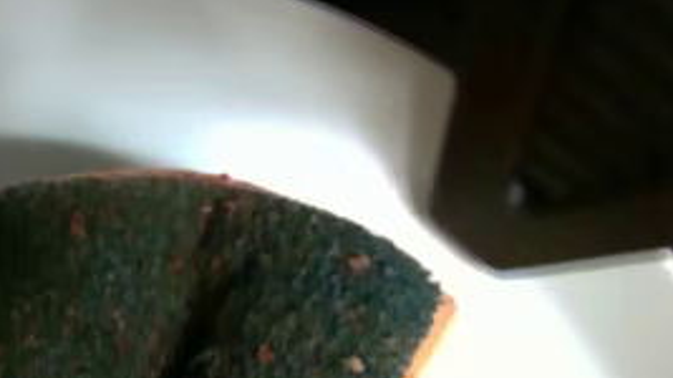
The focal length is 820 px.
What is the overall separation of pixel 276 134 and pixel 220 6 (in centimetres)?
2.0

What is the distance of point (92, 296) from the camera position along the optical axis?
0.077 m

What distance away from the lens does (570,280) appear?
0.399 feet

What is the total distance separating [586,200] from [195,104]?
2.05 inches

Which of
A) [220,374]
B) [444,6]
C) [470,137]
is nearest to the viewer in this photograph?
[220,374]

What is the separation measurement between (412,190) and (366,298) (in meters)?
0.042

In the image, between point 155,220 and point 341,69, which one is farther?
point 341,69

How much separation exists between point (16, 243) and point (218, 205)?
0.068 ft

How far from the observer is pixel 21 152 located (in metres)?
0.111

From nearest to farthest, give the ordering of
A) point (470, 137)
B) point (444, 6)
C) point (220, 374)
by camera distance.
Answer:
point (220, 374) < point (470, 137) < point (444, 6)

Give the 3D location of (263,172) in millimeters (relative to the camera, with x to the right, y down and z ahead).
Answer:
(-11, -2, 120)

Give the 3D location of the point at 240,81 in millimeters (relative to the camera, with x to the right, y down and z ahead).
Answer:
(-14, -15, 116)

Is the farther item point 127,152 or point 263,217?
point 127,152

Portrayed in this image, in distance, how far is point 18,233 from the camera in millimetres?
78

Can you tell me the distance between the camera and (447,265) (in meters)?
0.125

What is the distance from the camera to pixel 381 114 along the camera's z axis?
119 millimetres

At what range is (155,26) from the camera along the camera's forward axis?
111 millimetres

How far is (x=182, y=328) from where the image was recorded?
78 mm

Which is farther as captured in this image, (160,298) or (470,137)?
(470,137)

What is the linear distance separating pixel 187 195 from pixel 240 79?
0.039 metres

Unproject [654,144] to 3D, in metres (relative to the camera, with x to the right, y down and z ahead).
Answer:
(0.032, -0.004, 0.093)

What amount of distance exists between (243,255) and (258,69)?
43mm

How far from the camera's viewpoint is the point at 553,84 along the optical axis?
9.6 centimetres
